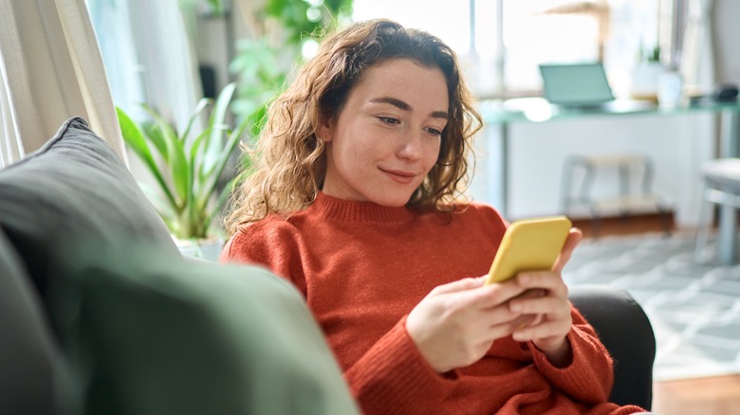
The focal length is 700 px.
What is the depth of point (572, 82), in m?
3.418
